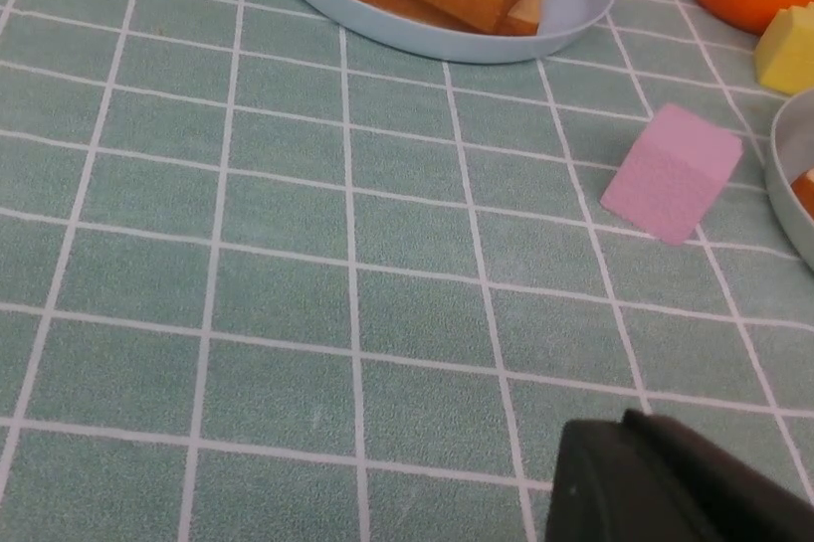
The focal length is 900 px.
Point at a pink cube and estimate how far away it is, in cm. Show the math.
Location: (676, 171)
Endpoints: (641, 228), (705, 122)
Size in the image = sqrt((705 - 641)^2 + (228 - 122)^2) = 124 px
Actual size: about 4.7 cm
Distance = focal length * actual size / size in the image = 900 * 4.7 / 124 = 34.1 cm
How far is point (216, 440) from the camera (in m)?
0.25
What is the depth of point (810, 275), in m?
0.36
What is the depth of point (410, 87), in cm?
40.1
